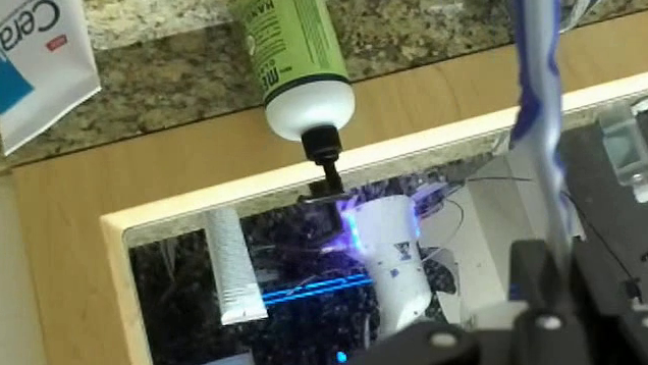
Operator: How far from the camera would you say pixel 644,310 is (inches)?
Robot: 5.0 inches.
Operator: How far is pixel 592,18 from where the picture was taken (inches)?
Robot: 24.6 inches.
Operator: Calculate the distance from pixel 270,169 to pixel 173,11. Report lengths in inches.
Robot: 5.5 inches.
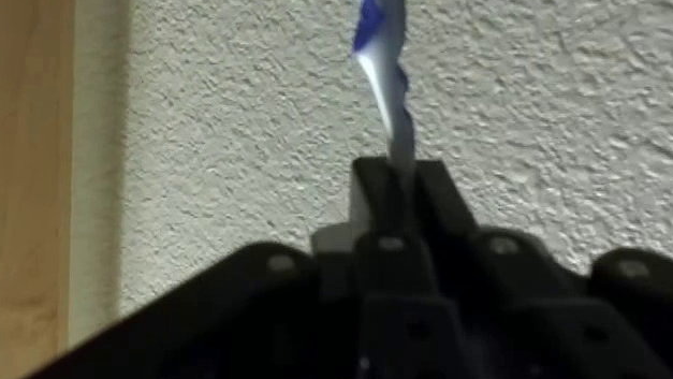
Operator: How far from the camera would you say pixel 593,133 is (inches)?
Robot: 11.2 inches.
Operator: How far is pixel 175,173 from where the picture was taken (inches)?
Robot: 17.8 inches.
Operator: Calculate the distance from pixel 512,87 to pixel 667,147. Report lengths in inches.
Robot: 2.3 inches.
